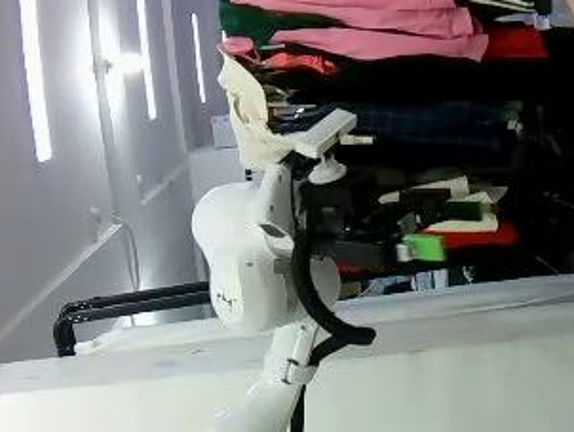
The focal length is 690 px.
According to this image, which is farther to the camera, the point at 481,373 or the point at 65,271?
the point at 65,271

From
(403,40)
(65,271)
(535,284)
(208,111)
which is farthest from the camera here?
(208,111)

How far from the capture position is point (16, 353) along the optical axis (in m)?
2.47

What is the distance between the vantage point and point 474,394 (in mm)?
1905

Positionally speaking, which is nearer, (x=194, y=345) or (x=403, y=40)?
(x=403, y=40)

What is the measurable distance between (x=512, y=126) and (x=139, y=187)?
2.82 m

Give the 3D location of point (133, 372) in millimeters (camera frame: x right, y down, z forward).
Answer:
(-445, 433, 1910)

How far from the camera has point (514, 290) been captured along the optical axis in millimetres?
2178

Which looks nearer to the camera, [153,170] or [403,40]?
[403,40]

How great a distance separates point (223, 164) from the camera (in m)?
5.34

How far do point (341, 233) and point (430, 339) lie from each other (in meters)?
1.32

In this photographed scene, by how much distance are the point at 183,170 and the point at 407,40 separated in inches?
144.18

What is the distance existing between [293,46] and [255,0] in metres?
0.17

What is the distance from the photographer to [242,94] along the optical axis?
193.3 cm

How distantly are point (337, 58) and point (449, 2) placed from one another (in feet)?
1.05

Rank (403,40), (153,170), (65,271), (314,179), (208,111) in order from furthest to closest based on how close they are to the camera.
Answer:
(208,111)
(153,170)
(65,271)
(403,40)
(314,179)

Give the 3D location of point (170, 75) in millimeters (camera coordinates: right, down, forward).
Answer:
(-889, -1071, 5117)

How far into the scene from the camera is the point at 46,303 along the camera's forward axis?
2783mm

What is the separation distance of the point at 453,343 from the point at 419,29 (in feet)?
2.86

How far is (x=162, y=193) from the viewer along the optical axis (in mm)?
4629

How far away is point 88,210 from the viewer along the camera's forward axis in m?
3.43

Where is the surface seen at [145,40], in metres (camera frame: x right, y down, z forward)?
(-0.991, -1.223, 4.645)

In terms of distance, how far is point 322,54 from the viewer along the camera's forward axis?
5.851 feet
